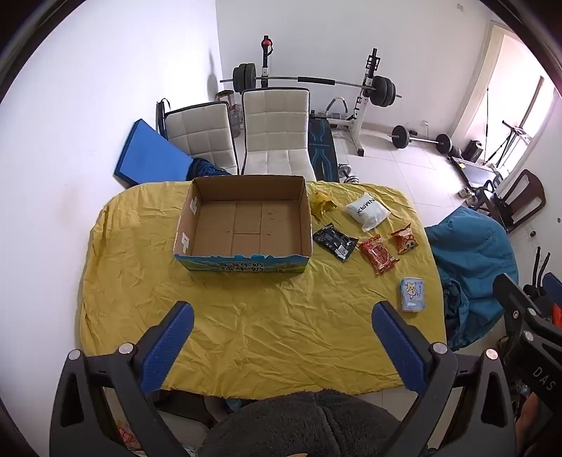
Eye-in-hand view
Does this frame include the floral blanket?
no
What's the depth of the yellow-clothed table located at (x=267, y=316) in this frame? Use a full sentence.
The distance between the camera and the yellow-clothed table located at (x=267, y=316) comes out to 48.4 cm.
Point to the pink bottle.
This photo doesn't show any pink bottle.
Which is at a greater distance from the camera, the spot at (x=449, y=180) or the empty cardboard box located at (x=246, y=225)? Use a full sentence.
Of the spot at (x=449, y=180) and the empty cardboard box located at (x=246, y=225), the more distant from the viewpoint is the spot at (x=449, y=180).
At which pixel can you see the pale blue pack, and how far away, in cm?
(x=412, y=294), 47.9 cm
Does this frame include the white pouch?
yes
